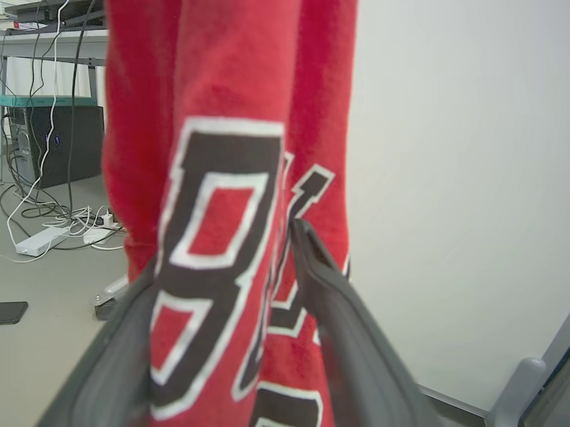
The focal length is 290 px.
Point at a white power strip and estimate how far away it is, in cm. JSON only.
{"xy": [39, 240], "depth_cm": 114.9}
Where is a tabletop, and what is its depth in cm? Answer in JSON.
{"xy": [39, 37], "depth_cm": 98.6}
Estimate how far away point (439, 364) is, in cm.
60.1
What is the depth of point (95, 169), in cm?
207.5
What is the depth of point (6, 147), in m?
1.644
